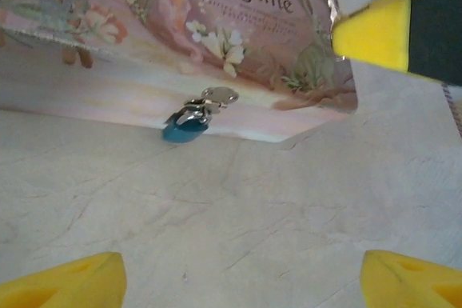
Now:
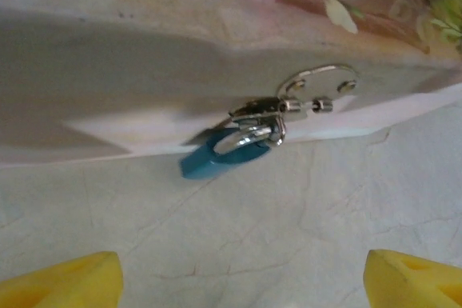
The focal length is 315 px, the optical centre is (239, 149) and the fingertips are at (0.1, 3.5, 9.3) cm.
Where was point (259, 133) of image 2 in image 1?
[196, 116]
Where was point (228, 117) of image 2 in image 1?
[183, 107]
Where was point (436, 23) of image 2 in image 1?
[284, 78]
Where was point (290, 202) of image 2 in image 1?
[218, 171]
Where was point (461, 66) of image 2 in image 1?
[292, 99]
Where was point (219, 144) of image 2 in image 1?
[179, 119]
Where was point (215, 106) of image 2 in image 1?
[177, 99]
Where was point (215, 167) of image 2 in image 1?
[177, 132]
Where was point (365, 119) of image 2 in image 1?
[265, 127]
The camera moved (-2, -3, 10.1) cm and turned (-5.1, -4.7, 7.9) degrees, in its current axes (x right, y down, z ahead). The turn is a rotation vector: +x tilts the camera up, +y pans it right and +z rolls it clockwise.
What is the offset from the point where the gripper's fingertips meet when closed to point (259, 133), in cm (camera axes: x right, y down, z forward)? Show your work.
Match in image 1: (196, 116)
Lens distortion: small
Without the rotation = (196, 116) rotated by (5.1, 4.7, -7.9) degrees = (216, 92)
Parallax in x = 216 - 259 = -43 px
Pixels from centre = 216 - 239 = -23 px
Depth = (focal length × move right - pixels from centre × move ahead) / parallax = (315 × (-2) - (-23) × 10.1) / (-43) = (-630 - (-232.3)) / (-43) = -397.7 / (-43) = 9.2 cm
Right of the camera = (x - centre x) × depth / focal length = (259 - 239) × 9.2 / 315 = 0.6 cm
Down from the camera = (y - centre y) × depth / focal length = (133 - 149) × 9.2 / 315 = -0.5 cm
Offset = (right, down, depth) - fingertips = (0.6, -0.5, 9.2) - (0.1, 3.5, 9.3) = (0.5, -4.0, -0.1) cm
Between the fingers? no
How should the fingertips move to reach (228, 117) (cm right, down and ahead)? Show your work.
Match in image 1: (183, 107)
Lens distortion: small
Without the rotation = (183, 107) rotated by (5.1, 4.7, -7.9) degrees = (201, 85)
Parallax in y = 85 - 117 = -32 px
Pixels from centre = 85 - 149 = -64 px
Depth = (focal length × move down - pixels from centre × move ahead) / parallax = (315 × (-3) - (-64) × 10.1) / (-32) = (-945 - (-646.4)) / (-32) = -298.6 / (-32) = 9.3 cm
Right of the camera = (x - centre x) × depth / focal length = (228 - 239) × 9.3 / 315 = -0.3 cm
Down from the camera = (y - centre y) × depth / focal length = (117 - 149) × 9.3 / 315 = -0.9 cm
Offset = (right, down, depth) - fingertips = (-0.3, -0.9, 9.3) - (0.1, 3.5, 9.3) = (-0.4, -4.4, 0.0) cm
Between the fingers? no
